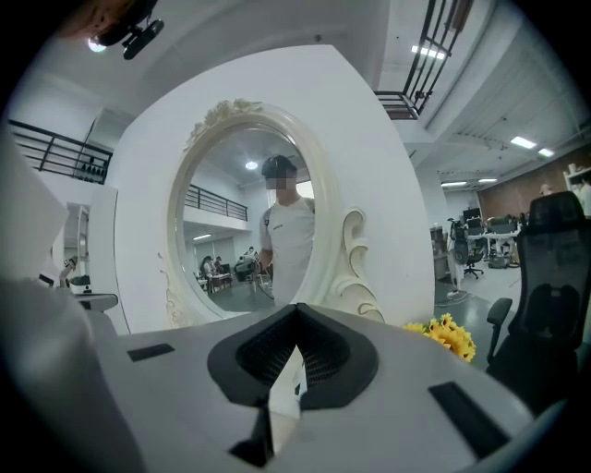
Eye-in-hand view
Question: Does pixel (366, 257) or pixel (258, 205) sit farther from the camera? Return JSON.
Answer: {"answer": "pixel (258, 205)"}

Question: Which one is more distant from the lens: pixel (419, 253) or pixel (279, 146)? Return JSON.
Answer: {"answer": "pixel (279, 146)"}

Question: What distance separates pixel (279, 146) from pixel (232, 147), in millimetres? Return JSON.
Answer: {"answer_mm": 168}

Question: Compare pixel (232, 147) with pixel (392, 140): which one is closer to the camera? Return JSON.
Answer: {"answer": "pixel (392, 140)"}

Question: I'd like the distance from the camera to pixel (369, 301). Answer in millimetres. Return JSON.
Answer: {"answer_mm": 231}

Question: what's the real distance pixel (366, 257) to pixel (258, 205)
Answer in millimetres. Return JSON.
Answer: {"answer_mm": 276}

